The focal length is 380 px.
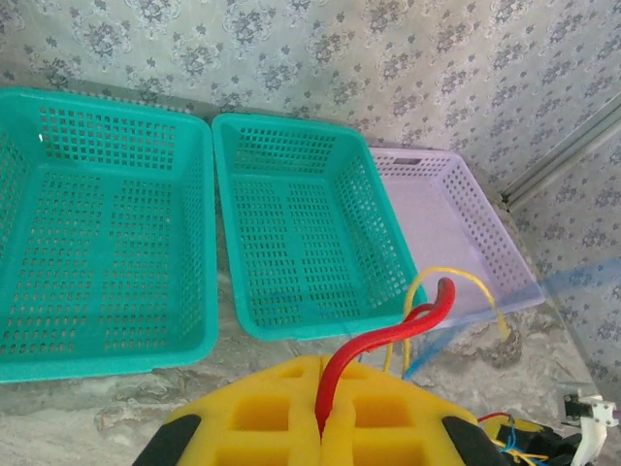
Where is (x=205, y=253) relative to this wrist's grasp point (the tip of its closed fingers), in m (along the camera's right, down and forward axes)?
(-0.128, -0.012, 0.347)

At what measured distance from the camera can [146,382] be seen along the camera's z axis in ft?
1.446

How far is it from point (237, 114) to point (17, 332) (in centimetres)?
39.8

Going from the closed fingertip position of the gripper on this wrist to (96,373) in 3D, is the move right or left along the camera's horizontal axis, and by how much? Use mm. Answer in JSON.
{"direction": "left", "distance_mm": 199}

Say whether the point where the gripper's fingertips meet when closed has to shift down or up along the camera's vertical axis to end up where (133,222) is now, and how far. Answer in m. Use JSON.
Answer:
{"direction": "up", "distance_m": 0.050}

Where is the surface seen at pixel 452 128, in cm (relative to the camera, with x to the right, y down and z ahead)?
(26.5, -20.3, 73.2)

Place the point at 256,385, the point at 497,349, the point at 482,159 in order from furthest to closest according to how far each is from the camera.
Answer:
the point at 482,159
the point at 497,349
the point at 256,385

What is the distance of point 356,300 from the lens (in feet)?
1.973

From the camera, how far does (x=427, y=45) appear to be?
56.9cm

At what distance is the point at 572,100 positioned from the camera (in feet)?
2.355

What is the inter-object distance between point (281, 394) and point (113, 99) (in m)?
0.613

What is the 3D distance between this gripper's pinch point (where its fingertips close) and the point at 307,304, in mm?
478

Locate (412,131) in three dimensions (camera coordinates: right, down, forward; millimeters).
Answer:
(185, -194, 721)

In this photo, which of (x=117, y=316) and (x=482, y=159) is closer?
(x=117, y=316)

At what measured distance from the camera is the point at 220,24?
1.617 feet

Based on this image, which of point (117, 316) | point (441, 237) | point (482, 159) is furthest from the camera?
point (482, 159)

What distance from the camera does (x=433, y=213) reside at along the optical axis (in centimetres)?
78.2

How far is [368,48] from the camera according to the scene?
557 millimetres

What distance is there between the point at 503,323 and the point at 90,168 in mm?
730

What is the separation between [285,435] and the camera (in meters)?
0.059

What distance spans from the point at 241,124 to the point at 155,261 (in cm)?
23.9

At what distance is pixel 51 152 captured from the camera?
0.528 metres

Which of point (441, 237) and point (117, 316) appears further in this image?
point (441, 237)

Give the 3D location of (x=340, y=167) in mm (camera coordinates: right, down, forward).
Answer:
(45, -119, 689)

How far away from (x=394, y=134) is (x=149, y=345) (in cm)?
54.2

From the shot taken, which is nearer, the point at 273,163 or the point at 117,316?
the point at 117,316

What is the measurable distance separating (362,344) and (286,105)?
59.6 centimetres
